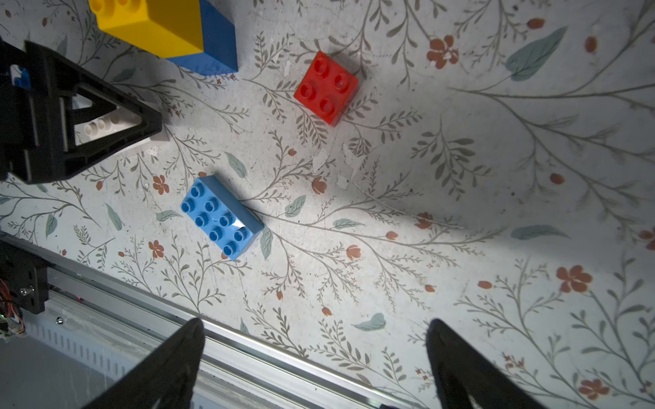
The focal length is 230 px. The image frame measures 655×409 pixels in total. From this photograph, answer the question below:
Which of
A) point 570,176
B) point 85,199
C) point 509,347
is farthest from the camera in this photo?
point 85,199

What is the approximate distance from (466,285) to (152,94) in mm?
297

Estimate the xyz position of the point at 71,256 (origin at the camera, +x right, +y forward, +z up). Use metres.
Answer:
(-0.284, 0.263, -0.061)

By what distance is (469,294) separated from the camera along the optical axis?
169 mm

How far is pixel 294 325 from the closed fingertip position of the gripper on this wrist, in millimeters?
129

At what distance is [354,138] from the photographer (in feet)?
0.556

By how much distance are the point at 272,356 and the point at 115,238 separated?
200mm

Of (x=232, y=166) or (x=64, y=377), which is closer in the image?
(x=232, y=166)

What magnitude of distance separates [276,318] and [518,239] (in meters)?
0.199

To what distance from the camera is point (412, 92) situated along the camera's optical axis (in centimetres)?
15.5

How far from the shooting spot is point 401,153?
0.163 metres

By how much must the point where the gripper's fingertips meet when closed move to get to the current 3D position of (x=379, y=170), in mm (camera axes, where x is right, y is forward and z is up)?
(45, 74, 71)

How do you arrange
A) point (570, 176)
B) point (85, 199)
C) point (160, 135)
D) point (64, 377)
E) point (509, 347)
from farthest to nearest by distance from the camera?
point (64, 377) → point (85, 199) → point (160, 135) → point (509, 347) → point (570, 176)

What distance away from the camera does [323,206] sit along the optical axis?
0.184 meters

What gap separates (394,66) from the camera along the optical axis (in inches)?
6.12

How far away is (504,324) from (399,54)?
0.637ft

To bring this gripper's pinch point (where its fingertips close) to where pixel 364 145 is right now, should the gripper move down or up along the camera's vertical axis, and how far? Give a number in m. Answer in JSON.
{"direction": "up", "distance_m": 0.088}

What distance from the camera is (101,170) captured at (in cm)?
23.1

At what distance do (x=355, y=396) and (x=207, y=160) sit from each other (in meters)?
0.239

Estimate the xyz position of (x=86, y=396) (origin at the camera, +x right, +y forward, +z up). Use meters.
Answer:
(-0.300, 0.298, -0.239)

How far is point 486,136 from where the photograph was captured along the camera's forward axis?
0.149 metres

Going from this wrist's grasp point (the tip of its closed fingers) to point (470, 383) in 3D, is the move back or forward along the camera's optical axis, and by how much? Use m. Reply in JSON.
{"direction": "back", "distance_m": 0.025}

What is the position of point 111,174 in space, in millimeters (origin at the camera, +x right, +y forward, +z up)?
(-207, 229, 24)

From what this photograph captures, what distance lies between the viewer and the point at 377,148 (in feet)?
0.547

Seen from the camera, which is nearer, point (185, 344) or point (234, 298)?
point (185, 344)
